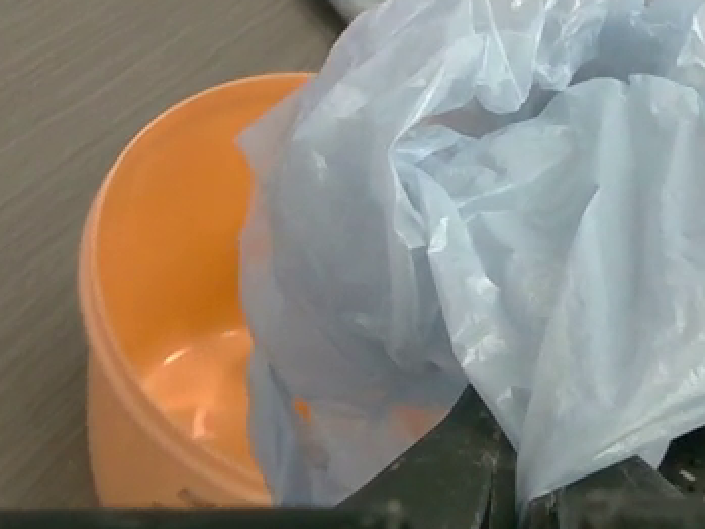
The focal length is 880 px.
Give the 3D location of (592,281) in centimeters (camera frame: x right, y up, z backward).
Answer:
(2.8, -0.2, -9.9)

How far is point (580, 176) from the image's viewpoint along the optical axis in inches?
4.40

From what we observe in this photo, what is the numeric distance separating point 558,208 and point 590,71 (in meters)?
0.040

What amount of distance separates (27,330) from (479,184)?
558mm

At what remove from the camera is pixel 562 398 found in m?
0.090

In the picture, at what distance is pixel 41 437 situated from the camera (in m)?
0.588

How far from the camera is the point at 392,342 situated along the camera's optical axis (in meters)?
0.116

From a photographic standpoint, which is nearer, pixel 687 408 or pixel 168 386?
pixel 687 408

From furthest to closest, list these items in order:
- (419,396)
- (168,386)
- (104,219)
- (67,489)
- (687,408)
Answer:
(168,386) > (67,489) > (104,219) > (419,396) > (687,408)

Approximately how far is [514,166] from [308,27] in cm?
76.6

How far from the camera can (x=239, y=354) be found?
25.52 inches

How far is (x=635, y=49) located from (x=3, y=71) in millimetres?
675

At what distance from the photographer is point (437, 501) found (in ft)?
0.262

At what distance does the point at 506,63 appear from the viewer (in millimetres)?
129

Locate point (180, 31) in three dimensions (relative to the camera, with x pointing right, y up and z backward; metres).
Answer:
(-0.144, 0.203, -0.803)

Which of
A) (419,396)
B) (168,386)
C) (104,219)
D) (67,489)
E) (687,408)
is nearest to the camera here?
(687,408)

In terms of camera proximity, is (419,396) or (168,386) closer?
(419,396)

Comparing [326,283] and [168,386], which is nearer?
[326,283]

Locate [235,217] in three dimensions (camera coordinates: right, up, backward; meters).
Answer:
(-0.067, 0.029, -0.551)

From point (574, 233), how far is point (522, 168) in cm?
1.5

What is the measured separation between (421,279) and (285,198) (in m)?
0.025

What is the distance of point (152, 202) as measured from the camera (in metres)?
0.469

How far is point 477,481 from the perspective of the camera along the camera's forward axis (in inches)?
3.33
